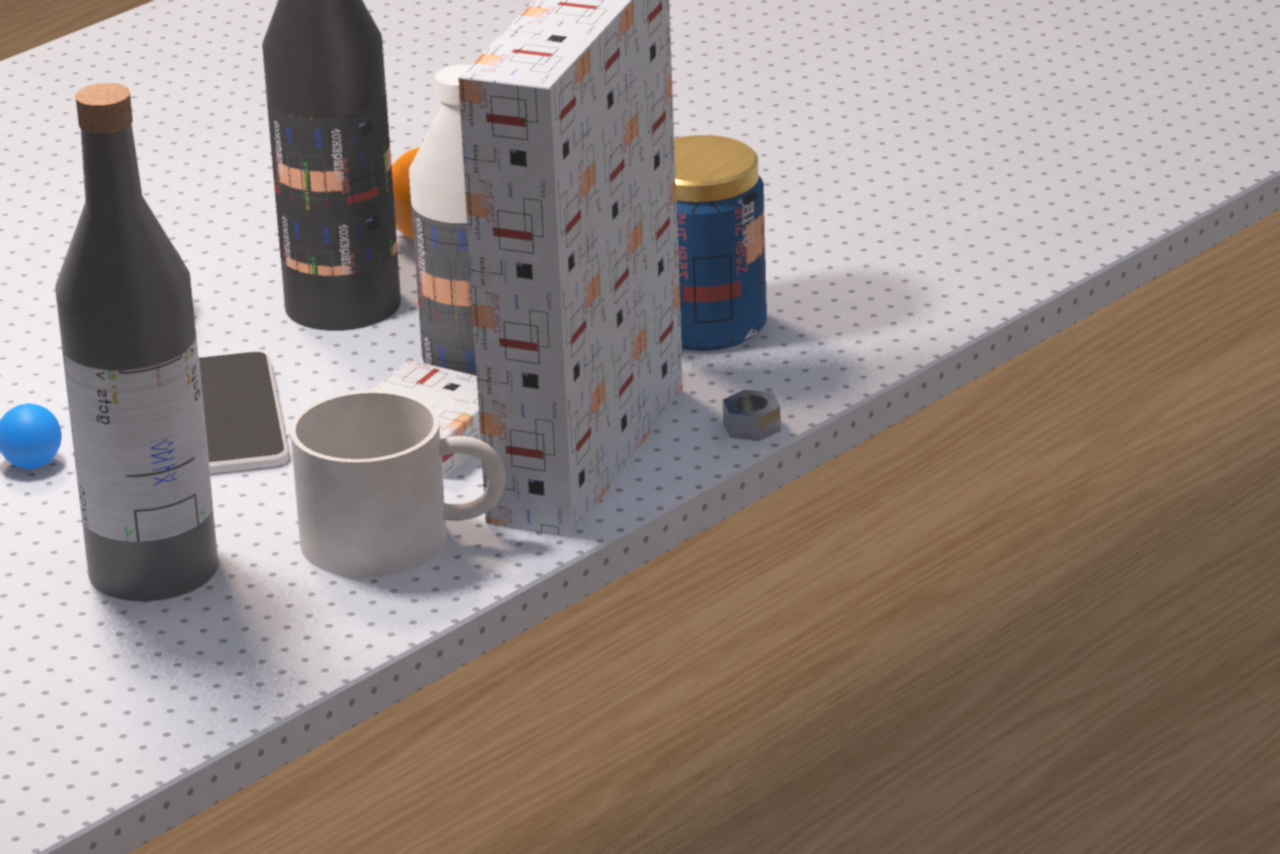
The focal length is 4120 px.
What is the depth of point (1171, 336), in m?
4.325
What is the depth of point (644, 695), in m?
3.747
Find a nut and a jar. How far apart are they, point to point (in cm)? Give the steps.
Nut: at (751, 415), depth ~ 249.4 cm
Jar: at (719, 242), depth ~ 256.4 cm
Gap across the image ~ 10.9 cm
Depth gap = 256.4 - 249.4 = 7.0 cm
Total distance = sqrt(gap across the image**2 + depth gap**2) = sqrt(10.9**2 + 7.0**2) = 13.0 cm
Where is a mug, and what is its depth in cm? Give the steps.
Location: (378, 482)
Edge pixels: (295, 490), (504, 472)
Size in the image = sqrt((504 - 295)**2 + (490 - 472)**2) = 210 px
True size ~ 12.1 cm
Depth = focal length * true size / size in the image = 4120 * 12.1 / 210 = 237.4 cm
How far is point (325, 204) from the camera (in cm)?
260.5
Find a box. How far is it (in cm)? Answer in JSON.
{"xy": [571, 249], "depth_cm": 233.6}
